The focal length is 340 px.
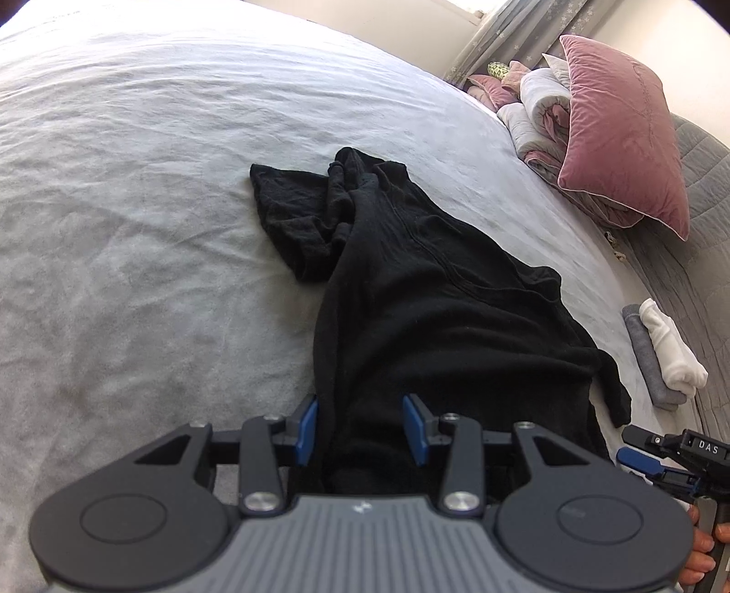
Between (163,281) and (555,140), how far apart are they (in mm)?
1025

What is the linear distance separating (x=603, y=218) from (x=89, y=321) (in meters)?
1.184

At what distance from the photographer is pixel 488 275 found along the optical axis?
0.327 m

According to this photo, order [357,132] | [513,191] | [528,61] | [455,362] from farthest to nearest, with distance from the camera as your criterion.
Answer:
1. [528,61]
2. [513,191]
3. [357,132]
4. [455,362]

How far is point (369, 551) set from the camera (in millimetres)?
50

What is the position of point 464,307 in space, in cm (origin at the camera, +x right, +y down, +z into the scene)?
(7.8, -1.1, 25.1)

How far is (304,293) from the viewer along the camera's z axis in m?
0.208

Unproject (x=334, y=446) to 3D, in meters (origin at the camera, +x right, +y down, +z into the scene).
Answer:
(-0.013, 0.060, 0.156)

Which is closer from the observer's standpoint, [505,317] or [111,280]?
[111,280]

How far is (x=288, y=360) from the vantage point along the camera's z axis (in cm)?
17.8

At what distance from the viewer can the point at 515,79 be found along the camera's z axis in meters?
1.297

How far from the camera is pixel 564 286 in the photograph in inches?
16.72

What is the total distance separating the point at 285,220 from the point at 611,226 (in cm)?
110.1

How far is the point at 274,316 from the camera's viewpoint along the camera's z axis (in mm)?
189

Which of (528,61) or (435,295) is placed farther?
(528,61)

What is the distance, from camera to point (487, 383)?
0.723 ft

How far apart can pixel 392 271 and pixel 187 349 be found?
14.3 cm

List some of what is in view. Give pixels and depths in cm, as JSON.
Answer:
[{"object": "black garment", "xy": [424, 292], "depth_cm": 24.8}, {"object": "pink pillow", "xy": [625, 137], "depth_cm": 56.5}, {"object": "grey bed", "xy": [137, 183], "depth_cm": 19.2}]
